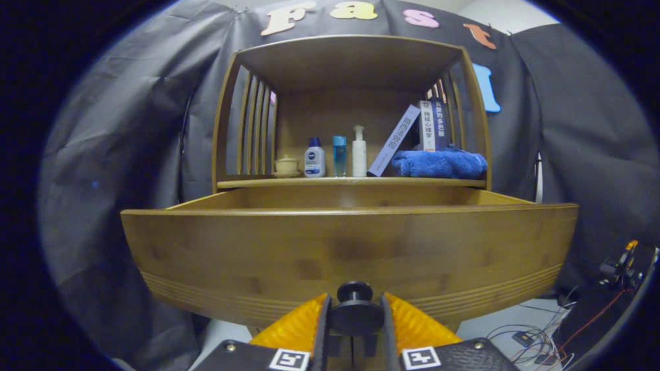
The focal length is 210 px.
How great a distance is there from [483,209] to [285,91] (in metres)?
0.762

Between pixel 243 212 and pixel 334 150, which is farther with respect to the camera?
pixel 334 150

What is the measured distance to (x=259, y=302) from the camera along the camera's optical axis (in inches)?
6.20

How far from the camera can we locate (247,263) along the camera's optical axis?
0.155m

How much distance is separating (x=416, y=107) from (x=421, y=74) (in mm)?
153

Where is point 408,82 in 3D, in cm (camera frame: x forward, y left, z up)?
(60.5, -24.2, 40.9)

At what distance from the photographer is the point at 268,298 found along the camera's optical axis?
0.156 metres

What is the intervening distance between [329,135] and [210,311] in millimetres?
677

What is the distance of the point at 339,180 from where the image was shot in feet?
1.218

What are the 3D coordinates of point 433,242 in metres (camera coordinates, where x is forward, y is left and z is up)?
(0.139, -0.076, -0.047)

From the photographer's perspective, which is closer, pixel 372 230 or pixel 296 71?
pixel 372 230

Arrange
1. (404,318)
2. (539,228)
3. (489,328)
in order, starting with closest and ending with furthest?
1. (404,318)
2. (539,228)
3. (489,328)

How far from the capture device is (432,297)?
0.467 ft

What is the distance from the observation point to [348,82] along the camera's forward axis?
0.643m

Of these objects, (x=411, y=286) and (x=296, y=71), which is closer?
(x=411, y=286)

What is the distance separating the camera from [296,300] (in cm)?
15.3

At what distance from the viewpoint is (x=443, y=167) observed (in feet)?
1.144

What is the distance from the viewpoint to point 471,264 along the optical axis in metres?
0.138

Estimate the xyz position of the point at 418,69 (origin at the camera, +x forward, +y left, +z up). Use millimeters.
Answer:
(504, -237, 408)

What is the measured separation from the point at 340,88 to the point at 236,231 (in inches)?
27.86

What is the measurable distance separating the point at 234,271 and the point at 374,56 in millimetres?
599

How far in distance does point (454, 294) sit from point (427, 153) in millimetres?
294

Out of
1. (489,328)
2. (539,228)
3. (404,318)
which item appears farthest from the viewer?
(489,328)
